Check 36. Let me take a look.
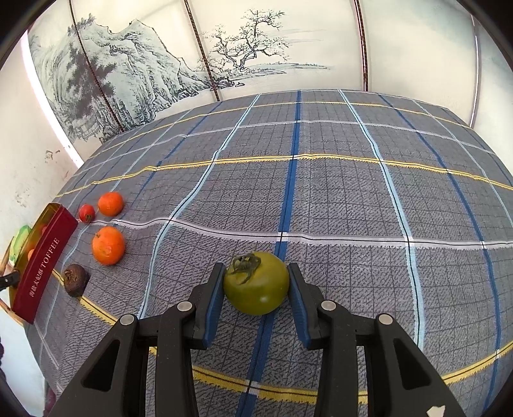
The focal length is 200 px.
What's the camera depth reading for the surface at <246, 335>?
The camera sees the surface at <246, 335> at a depth of 107mm.
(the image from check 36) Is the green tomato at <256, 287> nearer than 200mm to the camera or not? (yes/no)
yes
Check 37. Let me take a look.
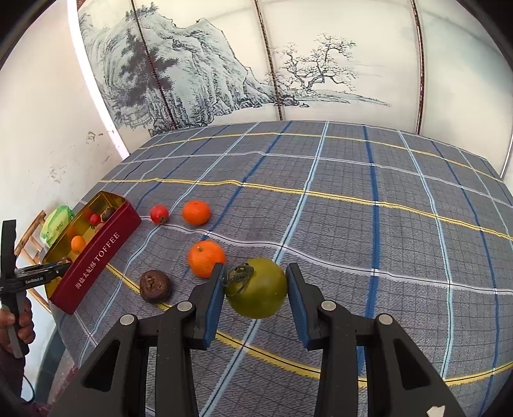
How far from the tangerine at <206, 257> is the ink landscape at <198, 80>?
The straight-line distance between the ink landscape at <198, 80> and the tangerine at <206, 257> is 725mm.
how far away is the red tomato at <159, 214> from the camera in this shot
The photo places the red tomato at <159, 214> at a depth of 282mm.
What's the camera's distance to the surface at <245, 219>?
The surface at <245, 219> is at a depth of 263mm.
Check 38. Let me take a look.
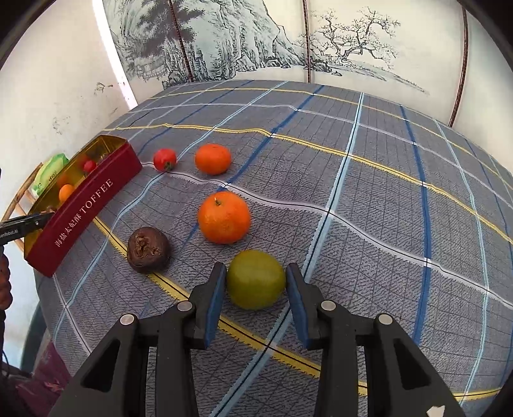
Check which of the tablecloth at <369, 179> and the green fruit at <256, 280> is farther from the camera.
From the camera's viewpoint, the farther of the tablecloth at <369, 179> and the green fruit at <256, 280> is the tablecloth.
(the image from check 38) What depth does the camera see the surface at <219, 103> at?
The z-distance from the camera to the surface at <219, 103> is 372mm.
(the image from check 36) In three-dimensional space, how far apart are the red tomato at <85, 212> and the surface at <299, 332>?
The red tomato at <85, 212> and the surface at <299, 332> sit about 328mm from each other.
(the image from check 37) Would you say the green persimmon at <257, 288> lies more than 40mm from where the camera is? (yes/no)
yes
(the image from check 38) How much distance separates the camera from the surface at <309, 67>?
The camera's distance to the surface at <309, 67> comes out to 480mm.
